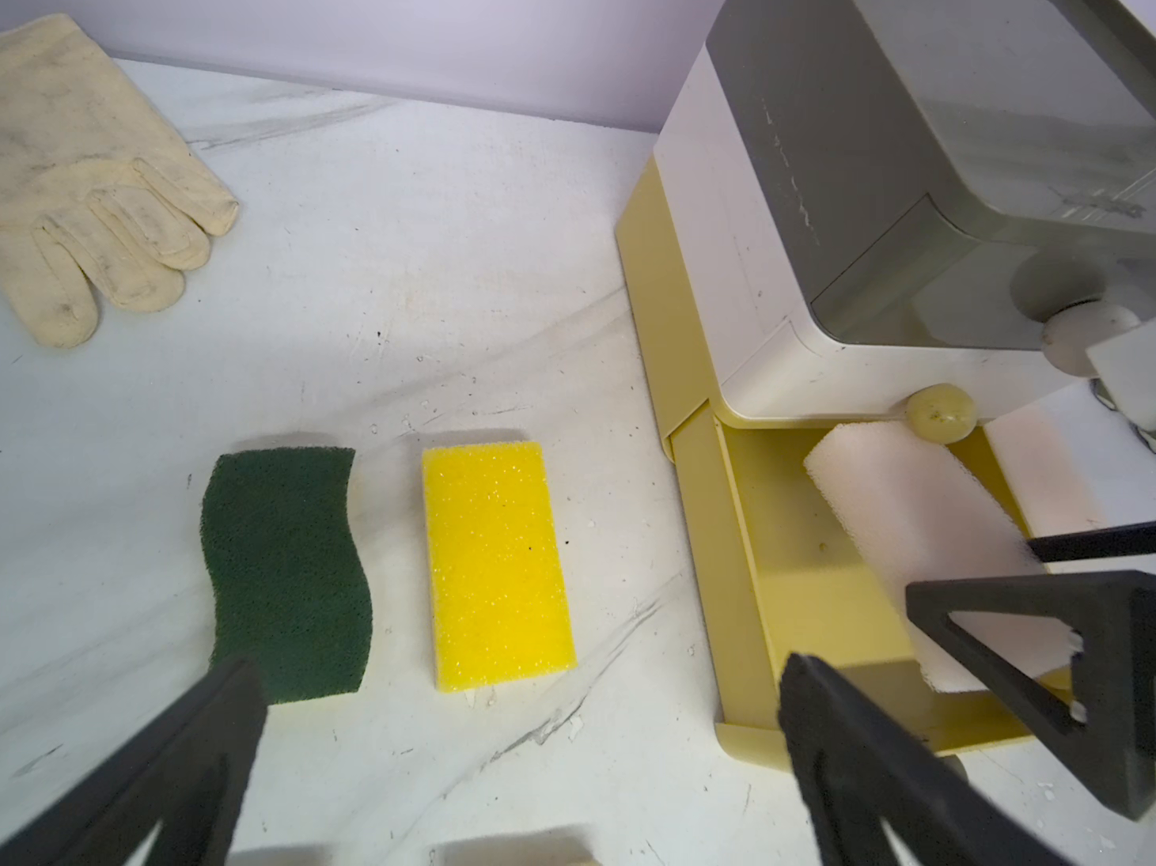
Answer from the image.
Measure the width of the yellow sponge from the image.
Around 68 mm
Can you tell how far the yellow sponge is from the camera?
Around 278 mm
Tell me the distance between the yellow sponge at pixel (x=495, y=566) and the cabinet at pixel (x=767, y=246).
Around 201 mm
